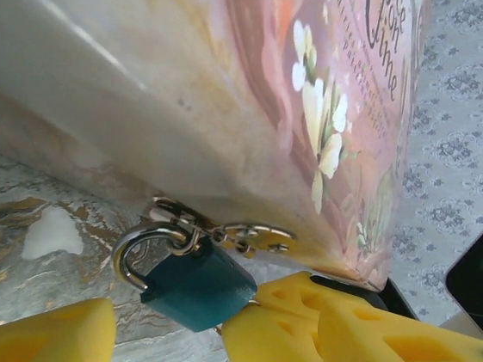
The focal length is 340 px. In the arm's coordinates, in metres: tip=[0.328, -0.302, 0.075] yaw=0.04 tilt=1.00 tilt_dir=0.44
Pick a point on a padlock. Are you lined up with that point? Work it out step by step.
Padlock: at (199, 288)
Going straight down, the gripper lands at: (195, 310)
Error right in the picture ≈ -0.003 m
Error up in the picture ≈ 0.008 m
Picture right, in the arm's axes = (cos(yaw), sin(yaw)) = (cos(0.04), sin(0.04)) = (0.999, 0.040)
Picture up, in the arm's axes = (-sin(yaw), cos(yaw)) = (-0.040, 0.999)
Move = error right × picture right + error up × picture up = -0.003 × (0.999, 0.040) + 0.008 × (-0.040, 0.999) = (-0.003, 0.008) m
Goal = tip + move = (0.328, -0.302) + (-0.003, 0.008) = (0.325, -0.294) m
Distance to move = √((-0.003)² + 0.008²) = 0.009 m
Lined up (within 0.02 m)? 0.009 < 0.02, so yes
